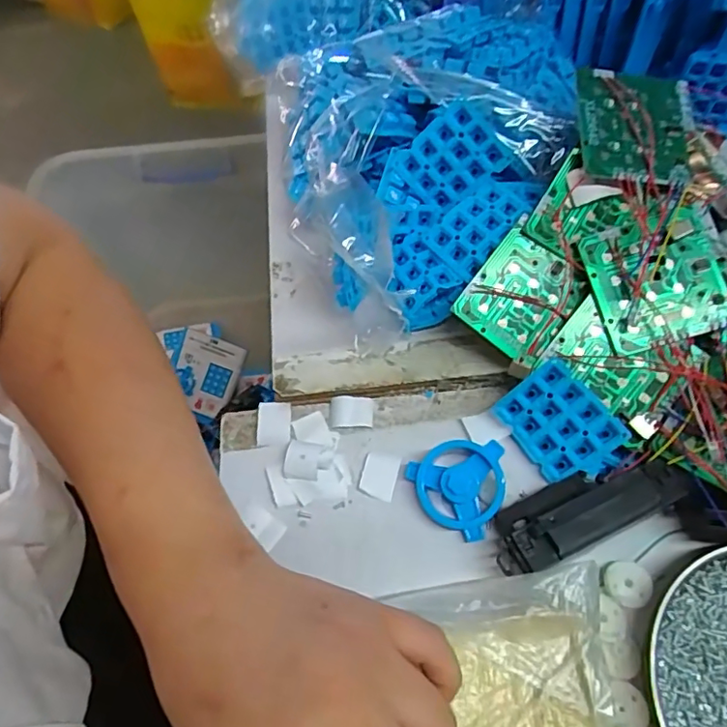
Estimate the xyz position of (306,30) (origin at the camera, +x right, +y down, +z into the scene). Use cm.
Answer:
(-4.8, -28.3, 47.8)

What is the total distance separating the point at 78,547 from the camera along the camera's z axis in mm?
345

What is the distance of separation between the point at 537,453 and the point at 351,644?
0.538ft

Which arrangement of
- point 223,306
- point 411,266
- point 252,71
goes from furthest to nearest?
point 223,306
point 252,71
point 411,266

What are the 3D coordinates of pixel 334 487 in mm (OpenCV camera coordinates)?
(-17, 72, 327)

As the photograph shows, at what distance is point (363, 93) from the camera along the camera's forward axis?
37.0 cm

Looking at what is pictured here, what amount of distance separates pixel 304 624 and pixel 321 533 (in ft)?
0.33

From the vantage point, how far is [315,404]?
35.9 cm

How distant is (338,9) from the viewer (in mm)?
477

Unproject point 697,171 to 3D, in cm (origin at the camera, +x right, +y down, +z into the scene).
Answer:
(19.6, -11.3, 33.1)

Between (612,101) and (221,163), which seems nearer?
(612,101)

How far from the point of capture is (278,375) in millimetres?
357

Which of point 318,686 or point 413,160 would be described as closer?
point 318,686

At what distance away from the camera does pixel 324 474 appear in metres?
0.33

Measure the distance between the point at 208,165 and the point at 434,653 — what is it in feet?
3.15

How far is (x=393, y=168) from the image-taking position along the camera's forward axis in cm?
36.2

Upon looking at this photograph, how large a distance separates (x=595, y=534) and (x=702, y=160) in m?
0.23

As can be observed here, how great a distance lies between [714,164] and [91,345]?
369 mm

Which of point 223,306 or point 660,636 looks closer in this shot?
point 660,636

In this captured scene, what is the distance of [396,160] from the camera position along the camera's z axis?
362 millimetres

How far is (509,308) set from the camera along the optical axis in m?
0.33

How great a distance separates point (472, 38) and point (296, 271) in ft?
0.66

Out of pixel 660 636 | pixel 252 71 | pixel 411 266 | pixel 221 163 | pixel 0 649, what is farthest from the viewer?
pixel 221 163
